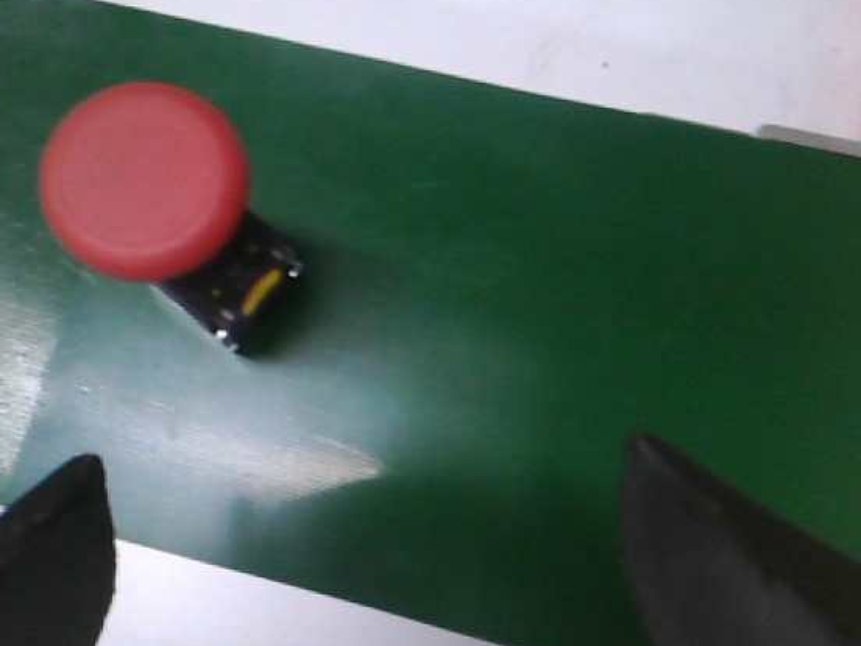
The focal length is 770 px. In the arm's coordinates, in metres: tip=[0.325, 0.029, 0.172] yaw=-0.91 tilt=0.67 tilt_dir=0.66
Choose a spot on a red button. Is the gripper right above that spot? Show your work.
Red button: at (145, 164)
Going straight down, the gripper lands at: (375, 522)
Offset right in the picture ≈ -0.040 m
Offset up in the picture ≈ 0.061 m
Picture right, in the arm's axes = (cos(yaw), sin(yaw)) = (cos(-0.91), sin(-0.91)) = (0.614, -0.790)
Picture up, in the arm's axes = (-sin(yaw), cos(yaw)) = (0.790, 0.614)
Move = offset right × picture right + offset up × picture up = -0.040 × (0.614, -0.790) + 0.061 × (0.790, 0.614) = (0.024, 0.069) m
Target = tip + move = (0.325, 0.029) + (0.024, 0.069) = (0.349, 0.098) m
Distance to move = √(0.024² + 0.069²) = 0.073 m
Lined up (within 0.02 m)? 0.073 ≥ 0.02, so no
